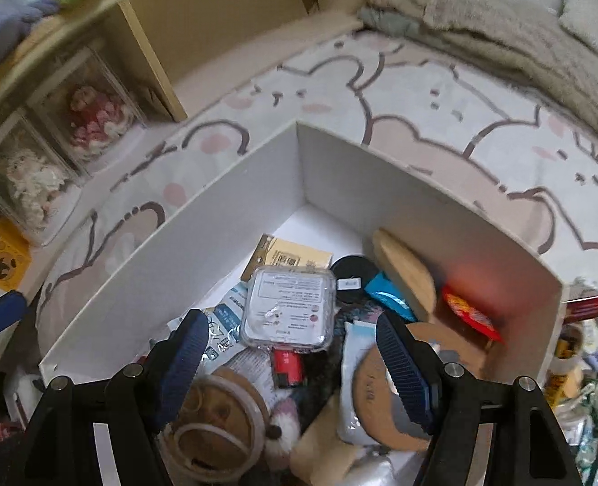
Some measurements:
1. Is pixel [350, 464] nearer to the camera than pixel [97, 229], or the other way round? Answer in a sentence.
Pixel [350, 464] is in front.
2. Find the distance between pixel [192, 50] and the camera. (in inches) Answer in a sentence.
Pixel [192, 50] sits about 21.6 inches away.
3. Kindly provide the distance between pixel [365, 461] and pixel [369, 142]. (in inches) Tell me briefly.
Just about 15.1 inches.
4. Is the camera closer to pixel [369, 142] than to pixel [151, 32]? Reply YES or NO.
YES
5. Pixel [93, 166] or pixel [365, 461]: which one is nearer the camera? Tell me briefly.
Going with pixel [365, 461].
